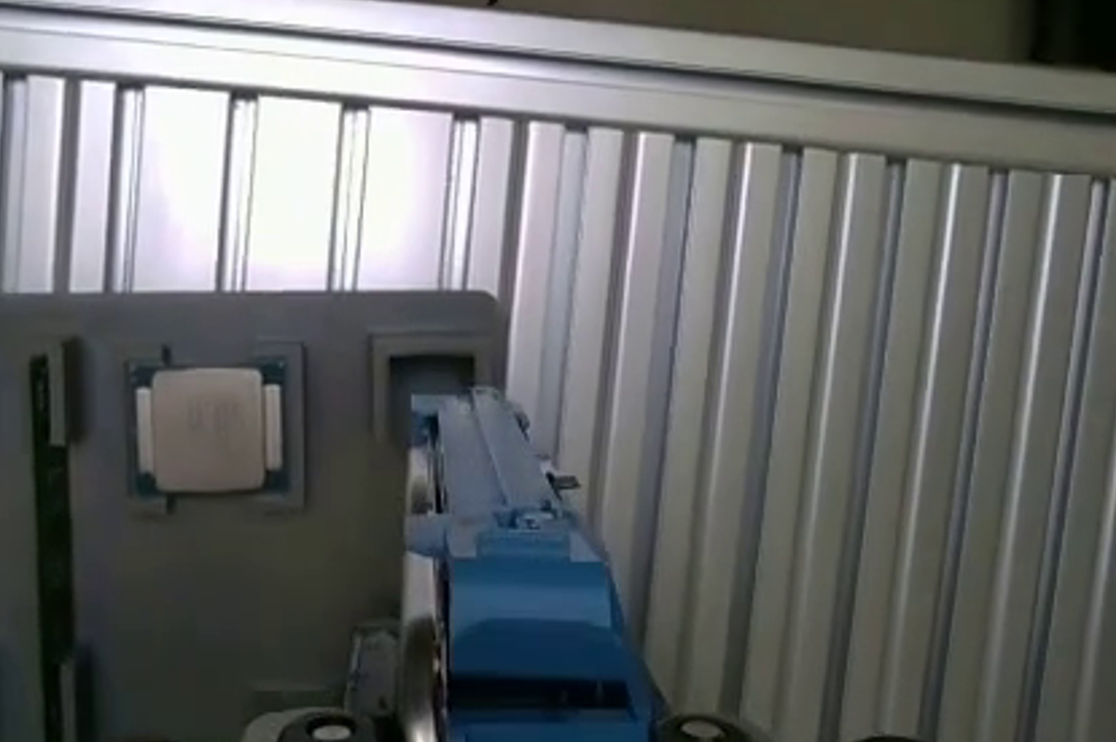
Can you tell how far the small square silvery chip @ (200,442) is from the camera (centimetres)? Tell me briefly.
The estimated depth of the small square silvery chip @ (200,442) from the camera is 36.0 centimetres.
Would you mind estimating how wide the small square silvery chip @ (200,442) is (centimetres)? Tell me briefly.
The real-world width of the small square silvery chip @ (200,442) is close to 4.3 centimetres.
